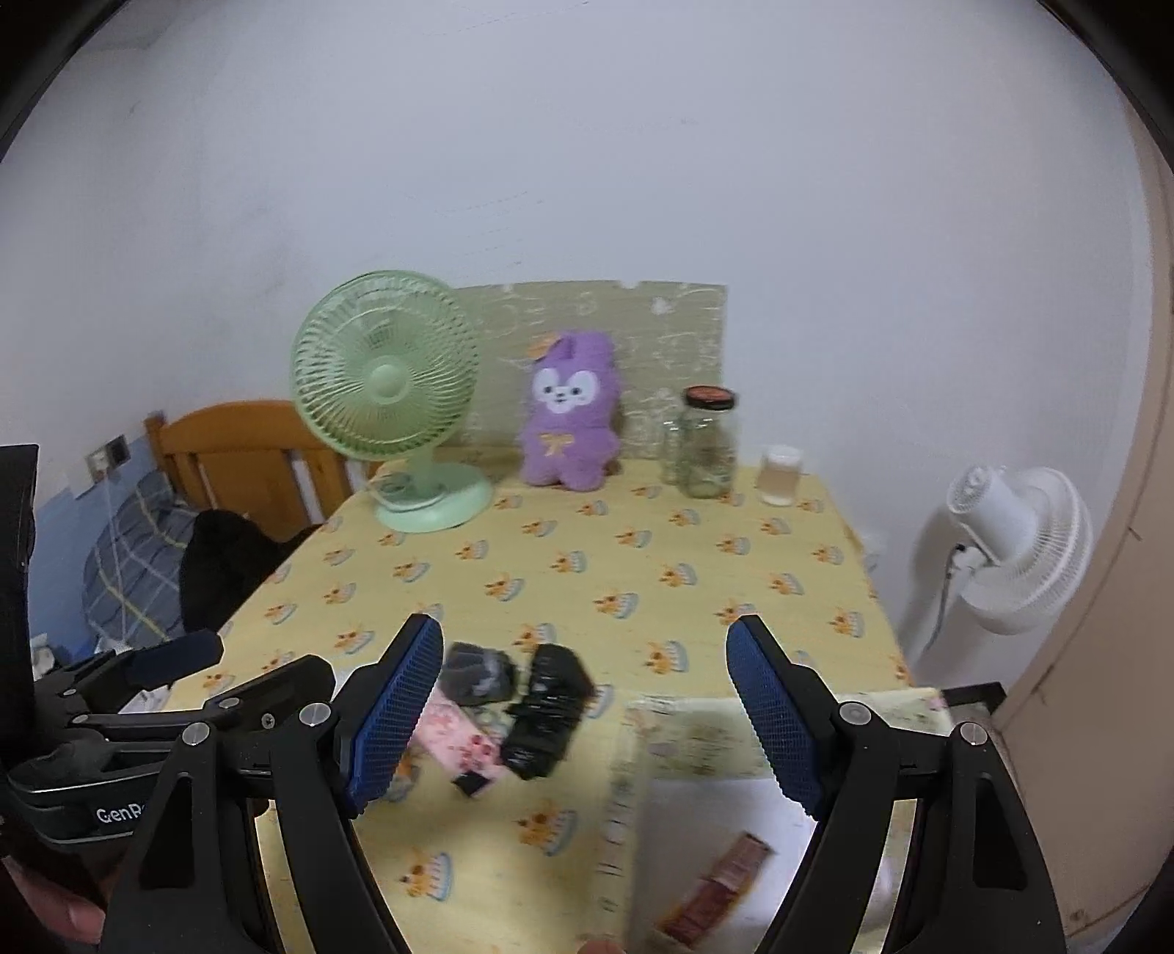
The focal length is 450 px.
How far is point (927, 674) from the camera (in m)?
0.861
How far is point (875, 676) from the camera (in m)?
0.317
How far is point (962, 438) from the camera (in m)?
0.575
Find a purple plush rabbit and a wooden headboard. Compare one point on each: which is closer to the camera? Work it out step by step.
Purple plush rabbit: pixel (569, 442), depth ≈ 59.9 cm
Wooden headboard: pixel (226, 455), depth ≈ 84.9 cm
Comparison: 59.9 < 84.9
Closer to the camera: purple plush rabbit
